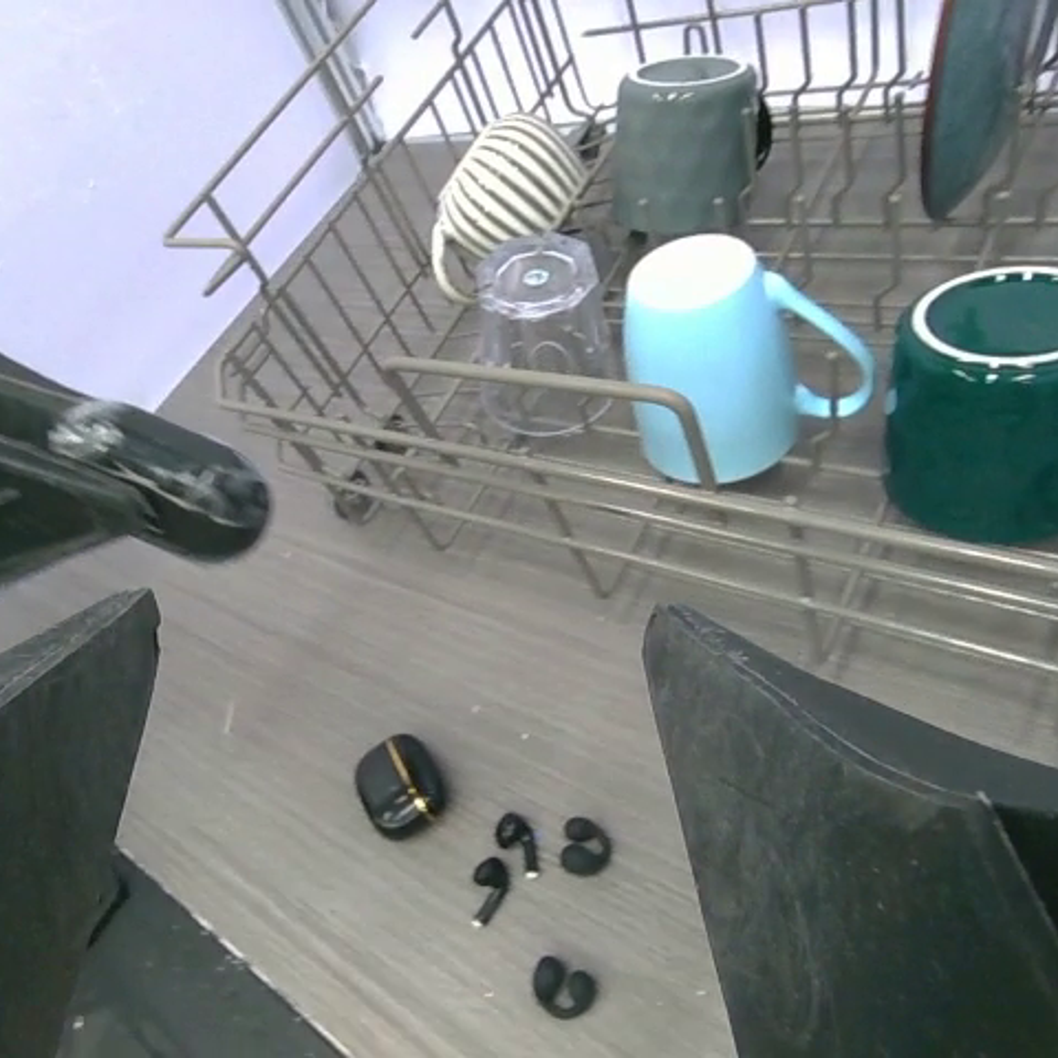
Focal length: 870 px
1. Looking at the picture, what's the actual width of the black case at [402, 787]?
Approximately 0.044 meters.
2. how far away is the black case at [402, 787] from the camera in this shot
Estimated at 0.438 meters.
